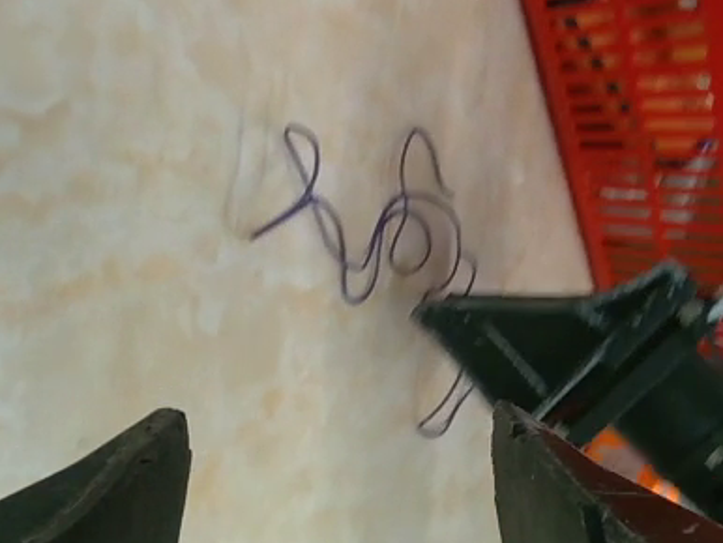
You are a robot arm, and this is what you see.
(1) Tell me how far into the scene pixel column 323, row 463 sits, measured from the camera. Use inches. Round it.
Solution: 14 inches.
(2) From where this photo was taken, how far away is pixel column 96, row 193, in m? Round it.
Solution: 0.25 metres.
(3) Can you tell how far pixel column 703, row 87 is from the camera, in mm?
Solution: 446 millimetres.
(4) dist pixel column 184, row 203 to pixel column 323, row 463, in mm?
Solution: 154 millimetres.
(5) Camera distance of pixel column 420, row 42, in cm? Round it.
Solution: 40 centimetres.
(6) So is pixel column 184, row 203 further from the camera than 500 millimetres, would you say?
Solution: Nope.
